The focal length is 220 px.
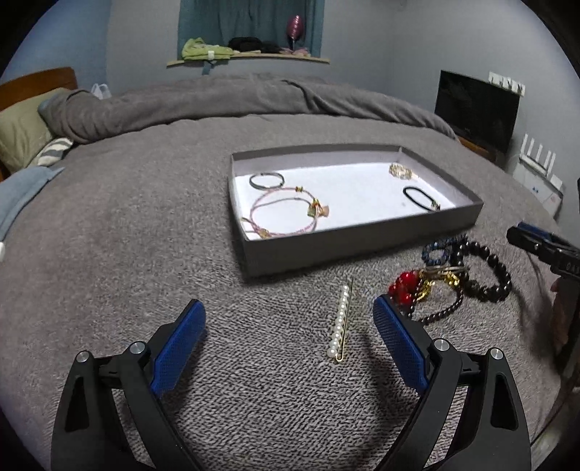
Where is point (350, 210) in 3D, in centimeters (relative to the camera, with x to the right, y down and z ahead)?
(6.5, -3.2, 23.7)

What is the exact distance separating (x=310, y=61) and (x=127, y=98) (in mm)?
1884

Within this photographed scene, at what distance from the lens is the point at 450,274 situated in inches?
6.18

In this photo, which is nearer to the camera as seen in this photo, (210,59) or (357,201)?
(357,201)

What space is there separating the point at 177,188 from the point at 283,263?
0.196m

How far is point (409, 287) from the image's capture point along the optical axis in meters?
0.139

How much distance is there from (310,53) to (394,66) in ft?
2.977

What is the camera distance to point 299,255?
0.158 m

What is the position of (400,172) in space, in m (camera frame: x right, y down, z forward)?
(0.174, -0.108, 0.315)

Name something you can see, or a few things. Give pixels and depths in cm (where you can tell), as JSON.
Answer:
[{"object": "pink cord necklace", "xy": [286, 214]}, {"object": "rumpled grey duvet", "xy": [218, 101], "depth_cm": 59.5}, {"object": "pearl hair clip", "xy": [341, 322], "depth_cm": 13.1}, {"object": "gold brooch", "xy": [401, 170], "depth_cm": 31.9}, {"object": "wall shelf", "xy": [250, 54], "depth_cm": 157.5}, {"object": "black hair tie", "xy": [421, 198]}]

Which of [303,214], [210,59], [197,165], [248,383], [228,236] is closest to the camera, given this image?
[248,383]

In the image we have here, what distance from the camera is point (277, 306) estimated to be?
144 millimetres

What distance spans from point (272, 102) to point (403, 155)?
49.1 cm

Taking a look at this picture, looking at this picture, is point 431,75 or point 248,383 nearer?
point 248,383

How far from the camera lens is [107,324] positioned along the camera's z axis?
11.4 centimetres

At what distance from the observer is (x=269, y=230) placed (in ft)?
0.675

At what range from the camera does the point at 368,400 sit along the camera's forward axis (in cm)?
8.8

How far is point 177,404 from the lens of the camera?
8.2 centimetres
